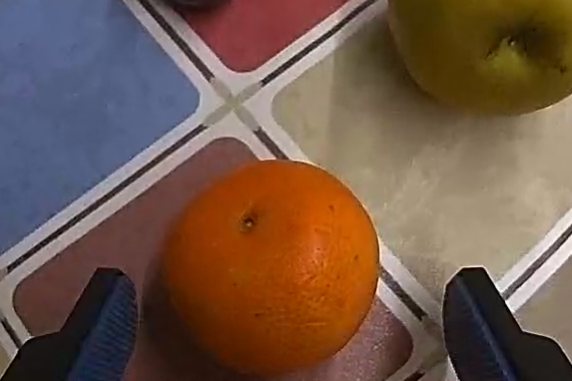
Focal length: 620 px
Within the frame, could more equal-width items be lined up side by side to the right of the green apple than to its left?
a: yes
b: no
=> b
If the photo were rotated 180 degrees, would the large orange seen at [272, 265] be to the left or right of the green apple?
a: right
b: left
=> a
